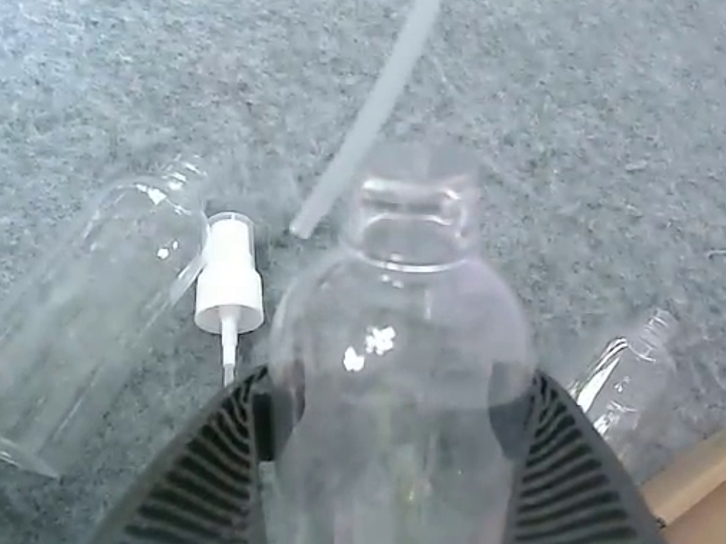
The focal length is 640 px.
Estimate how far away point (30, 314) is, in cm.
21.5
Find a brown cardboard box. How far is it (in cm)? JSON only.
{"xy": [719, 504], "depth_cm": 26.0}
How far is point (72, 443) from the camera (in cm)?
20.1
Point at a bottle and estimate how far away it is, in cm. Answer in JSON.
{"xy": [40, 370], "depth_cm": 20.8}
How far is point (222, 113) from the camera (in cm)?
27.2
